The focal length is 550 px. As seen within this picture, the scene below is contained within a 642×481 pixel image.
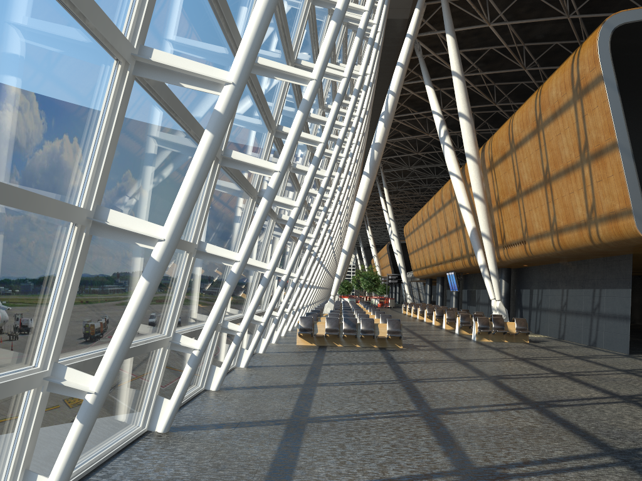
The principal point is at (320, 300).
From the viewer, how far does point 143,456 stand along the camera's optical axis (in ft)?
18.1

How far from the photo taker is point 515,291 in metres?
27.7

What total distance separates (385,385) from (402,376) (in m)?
1.27

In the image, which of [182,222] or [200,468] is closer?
[182,222]

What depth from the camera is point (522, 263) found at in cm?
2363

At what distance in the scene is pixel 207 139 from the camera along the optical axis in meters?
3.65

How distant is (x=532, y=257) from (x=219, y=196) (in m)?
16.4

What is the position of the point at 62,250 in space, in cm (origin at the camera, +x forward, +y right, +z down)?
(363, -170, -33)

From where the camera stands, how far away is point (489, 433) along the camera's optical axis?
6826 millimetres

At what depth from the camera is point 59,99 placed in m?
3.13

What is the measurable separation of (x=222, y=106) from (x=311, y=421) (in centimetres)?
456

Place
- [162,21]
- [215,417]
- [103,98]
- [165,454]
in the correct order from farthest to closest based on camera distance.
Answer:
[215,417] → [165,454] → [162,21] → [103,98]

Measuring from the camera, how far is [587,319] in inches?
766

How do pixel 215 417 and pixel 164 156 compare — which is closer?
pixel 164 156

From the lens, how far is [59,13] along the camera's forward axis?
2921 millimetres

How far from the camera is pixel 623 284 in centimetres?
1705

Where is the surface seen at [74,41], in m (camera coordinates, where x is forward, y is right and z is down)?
(3.12, -1.39, -1.47)

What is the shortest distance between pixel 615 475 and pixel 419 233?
3997 centimetres

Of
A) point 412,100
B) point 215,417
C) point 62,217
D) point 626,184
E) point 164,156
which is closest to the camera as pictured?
point 62,217

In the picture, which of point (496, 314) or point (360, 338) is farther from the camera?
point (496, 314)

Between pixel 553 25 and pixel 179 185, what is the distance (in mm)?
34880

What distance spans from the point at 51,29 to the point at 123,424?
13.4 feet

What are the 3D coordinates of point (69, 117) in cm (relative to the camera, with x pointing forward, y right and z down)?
(328, -149, -109)
